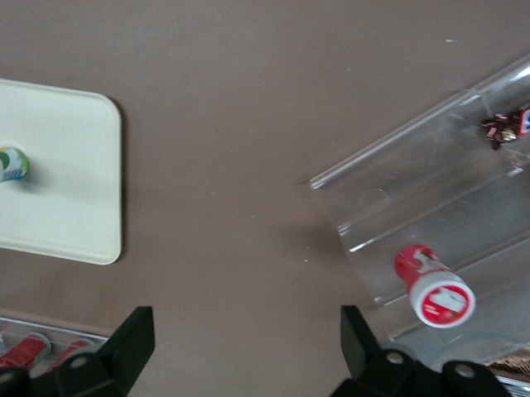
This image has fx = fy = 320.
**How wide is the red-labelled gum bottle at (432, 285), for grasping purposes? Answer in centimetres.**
~5.3 cm.

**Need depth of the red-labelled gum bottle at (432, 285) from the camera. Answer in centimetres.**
~29.8 cm.

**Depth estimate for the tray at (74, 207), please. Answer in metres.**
~0.497 m.

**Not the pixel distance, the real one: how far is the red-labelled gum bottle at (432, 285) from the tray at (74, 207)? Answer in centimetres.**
~50.4 cm.

